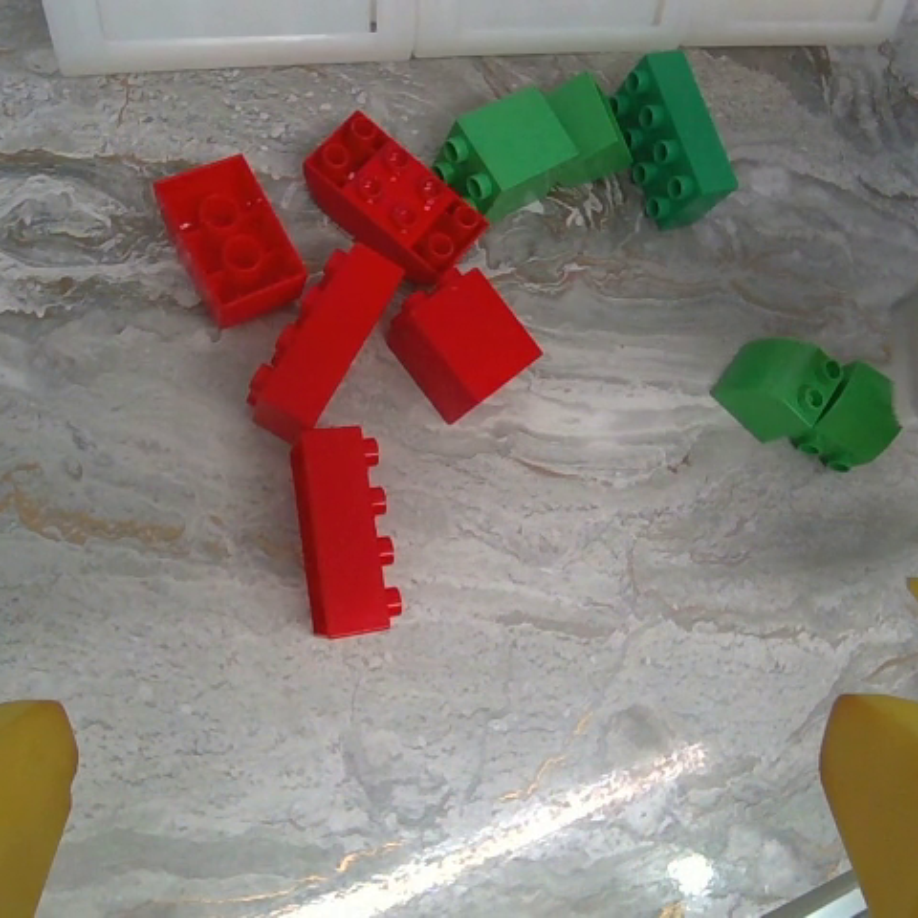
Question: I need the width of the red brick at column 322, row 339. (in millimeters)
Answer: 22 mm or so.

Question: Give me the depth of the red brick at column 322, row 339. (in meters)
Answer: It's about 0.238 m away.

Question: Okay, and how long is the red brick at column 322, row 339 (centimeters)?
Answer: Approximately 6.8 cm.

